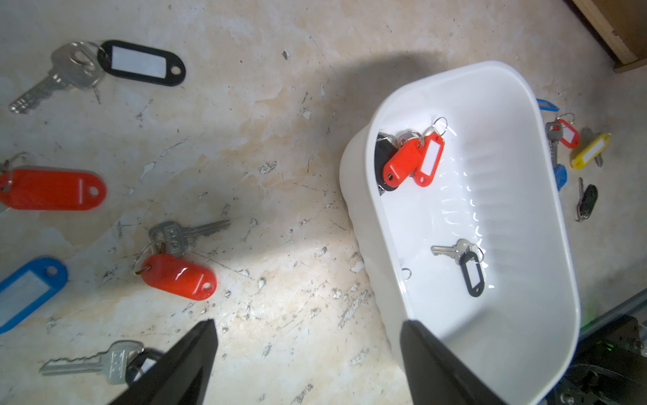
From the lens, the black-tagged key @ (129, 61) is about 14.7 cm away.
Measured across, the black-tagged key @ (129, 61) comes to 2.3 cm.
